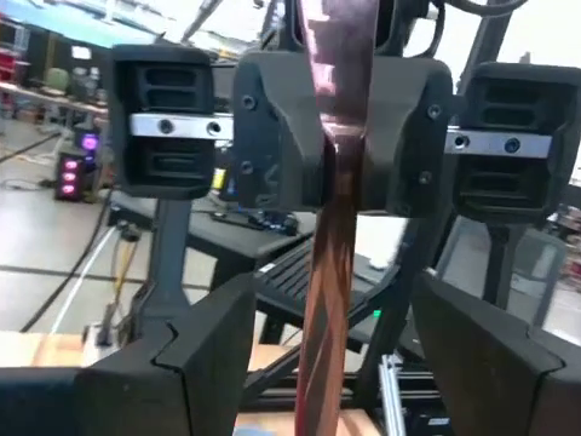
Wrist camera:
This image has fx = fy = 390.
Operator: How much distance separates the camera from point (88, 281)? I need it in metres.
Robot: 2.52 meters.
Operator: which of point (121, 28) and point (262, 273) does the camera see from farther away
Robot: It would be point (121, 28).
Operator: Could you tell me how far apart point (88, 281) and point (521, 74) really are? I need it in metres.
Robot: ~2.78 meters
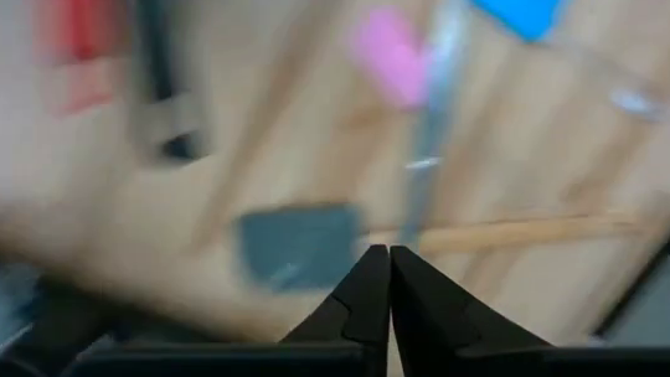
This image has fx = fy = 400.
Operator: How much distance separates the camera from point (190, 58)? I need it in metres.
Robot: 0.24 meters.
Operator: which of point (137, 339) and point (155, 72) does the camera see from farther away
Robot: It would be point (137, 339).
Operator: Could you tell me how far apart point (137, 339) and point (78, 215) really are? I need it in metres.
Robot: ~0.09 meters
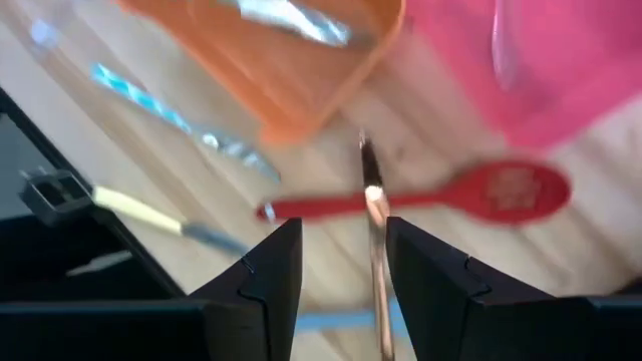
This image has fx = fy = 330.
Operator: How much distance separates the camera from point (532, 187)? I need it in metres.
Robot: 0.26 meters.
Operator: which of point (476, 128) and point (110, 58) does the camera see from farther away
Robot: It would be point (110, 58).
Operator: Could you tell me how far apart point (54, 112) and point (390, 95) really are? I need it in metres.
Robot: ~0.38 meters
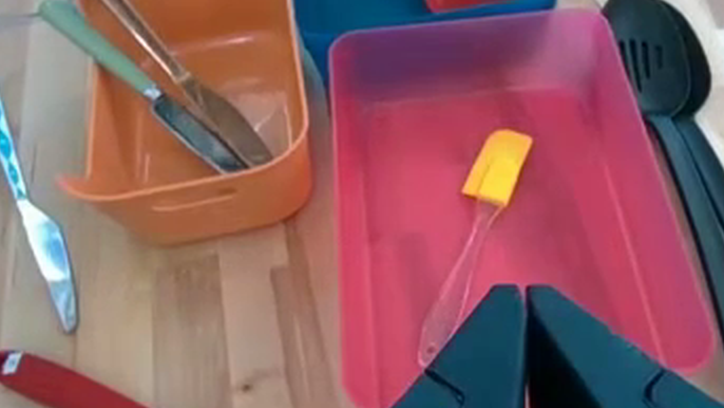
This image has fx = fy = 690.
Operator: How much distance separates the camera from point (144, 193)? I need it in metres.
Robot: 0.41 meters.
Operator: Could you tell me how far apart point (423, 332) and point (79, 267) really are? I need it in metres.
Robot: ~0.23 meters
